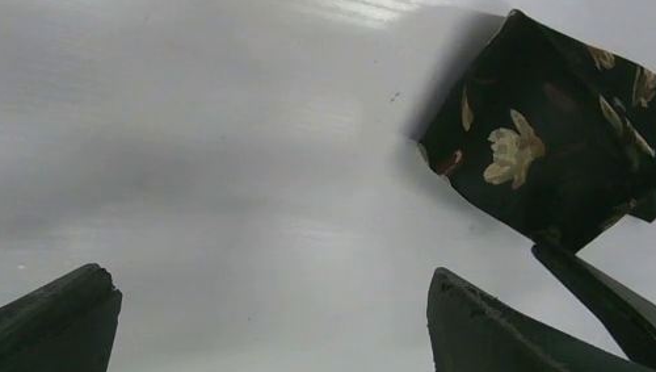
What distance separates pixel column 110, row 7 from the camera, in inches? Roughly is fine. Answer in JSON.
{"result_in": 7}

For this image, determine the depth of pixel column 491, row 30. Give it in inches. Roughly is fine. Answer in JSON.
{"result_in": 11}

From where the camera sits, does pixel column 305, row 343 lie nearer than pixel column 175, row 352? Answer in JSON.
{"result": false}

